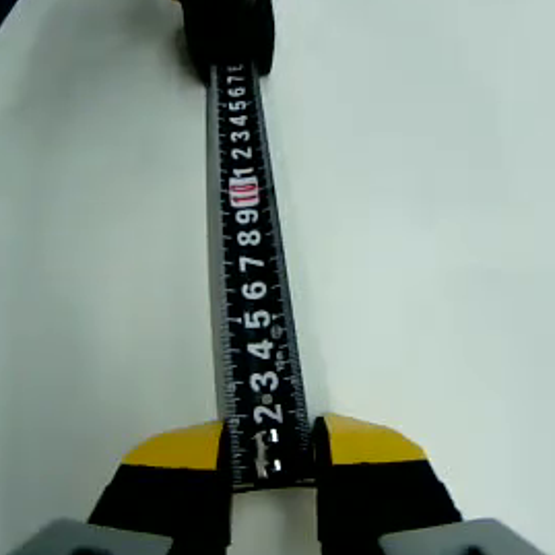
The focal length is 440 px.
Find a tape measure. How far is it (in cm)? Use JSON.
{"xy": [267, 419], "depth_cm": 11.3}
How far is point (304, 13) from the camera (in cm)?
25.7
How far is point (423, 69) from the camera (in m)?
0.22
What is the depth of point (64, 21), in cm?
28.1
